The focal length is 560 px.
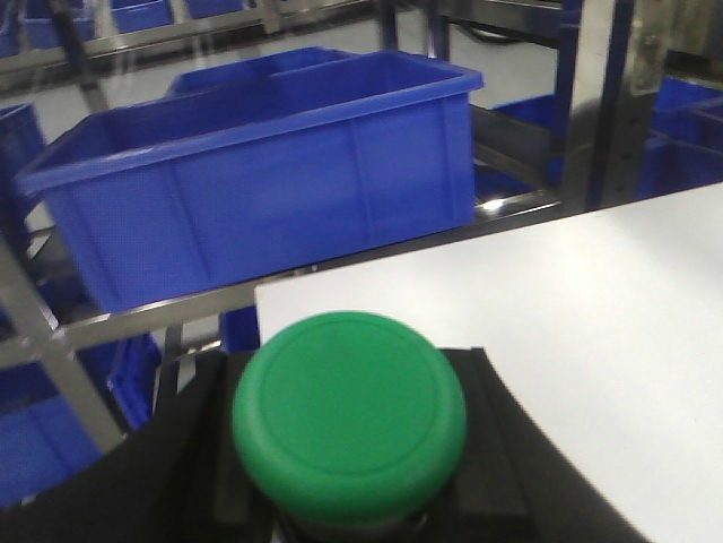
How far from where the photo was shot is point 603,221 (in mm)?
549

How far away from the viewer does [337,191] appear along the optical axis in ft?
1.962

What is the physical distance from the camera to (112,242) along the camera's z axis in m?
0.568

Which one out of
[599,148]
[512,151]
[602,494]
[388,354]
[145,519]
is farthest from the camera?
[512,151]

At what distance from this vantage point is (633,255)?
50.4 cm

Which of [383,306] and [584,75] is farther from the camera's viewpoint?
[584,75]

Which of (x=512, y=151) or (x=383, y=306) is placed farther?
(x=512, y=151)

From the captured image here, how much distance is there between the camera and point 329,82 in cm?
87.0

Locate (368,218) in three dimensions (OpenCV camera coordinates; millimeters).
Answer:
(23, -31, 619)

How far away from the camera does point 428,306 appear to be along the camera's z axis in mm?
483

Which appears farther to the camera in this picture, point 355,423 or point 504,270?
point 504,270

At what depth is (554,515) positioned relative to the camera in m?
0.071

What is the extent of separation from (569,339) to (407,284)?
0.475 feet

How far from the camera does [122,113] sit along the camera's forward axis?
0.834 m

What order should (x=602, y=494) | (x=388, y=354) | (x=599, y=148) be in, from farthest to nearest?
(x=599, y=148) > (x=602, y=494) > (x=388, y=354)

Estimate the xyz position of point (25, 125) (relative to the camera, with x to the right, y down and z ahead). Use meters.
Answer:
(-0.628, -0.236, 1.089)

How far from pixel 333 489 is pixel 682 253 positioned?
51.7cm

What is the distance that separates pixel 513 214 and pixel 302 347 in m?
0.620

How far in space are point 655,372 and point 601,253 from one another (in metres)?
0.140

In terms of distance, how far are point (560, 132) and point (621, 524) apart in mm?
644

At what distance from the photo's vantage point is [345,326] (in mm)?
99

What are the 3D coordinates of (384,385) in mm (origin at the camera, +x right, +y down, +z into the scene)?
(6, 22, 89)

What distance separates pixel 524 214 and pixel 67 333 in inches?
21.33
